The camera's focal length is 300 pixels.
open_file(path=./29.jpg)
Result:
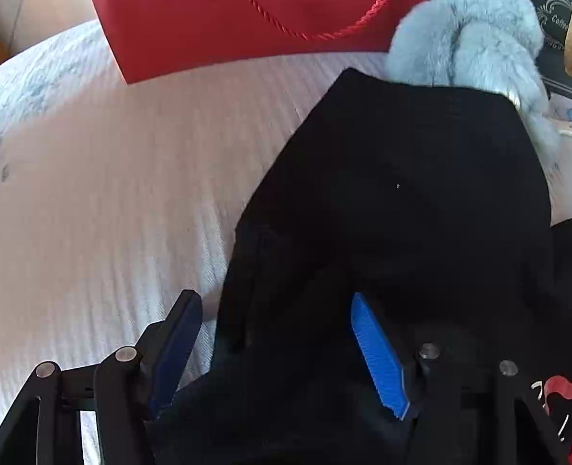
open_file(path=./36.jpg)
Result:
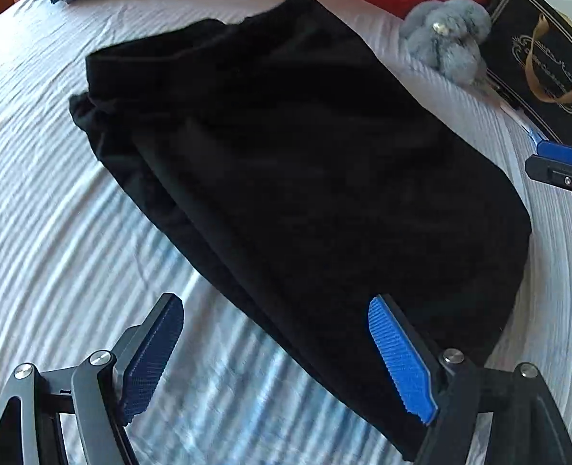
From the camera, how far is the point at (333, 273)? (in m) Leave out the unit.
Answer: 0.151
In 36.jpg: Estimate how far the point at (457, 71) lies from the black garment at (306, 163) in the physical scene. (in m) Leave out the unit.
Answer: 0.268
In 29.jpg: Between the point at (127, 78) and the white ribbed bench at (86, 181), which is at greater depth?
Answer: point at (127, 78)
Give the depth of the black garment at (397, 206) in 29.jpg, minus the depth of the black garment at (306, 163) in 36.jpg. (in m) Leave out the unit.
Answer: -0.030
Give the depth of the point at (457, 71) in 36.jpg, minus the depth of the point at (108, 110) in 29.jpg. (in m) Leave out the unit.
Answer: 0.106
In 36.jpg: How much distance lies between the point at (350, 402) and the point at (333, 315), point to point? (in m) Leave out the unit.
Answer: 0.048
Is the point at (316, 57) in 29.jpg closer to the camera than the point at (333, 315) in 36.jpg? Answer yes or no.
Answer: No
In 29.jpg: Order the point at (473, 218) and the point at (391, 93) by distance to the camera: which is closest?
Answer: point at (473, 218)
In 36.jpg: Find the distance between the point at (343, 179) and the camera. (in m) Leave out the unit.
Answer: 0.171
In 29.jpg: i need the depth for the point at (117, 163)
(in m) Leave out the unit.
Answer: 0.149
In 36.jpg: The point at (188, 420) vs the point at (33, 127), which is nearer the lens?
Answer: point at (188, 420)
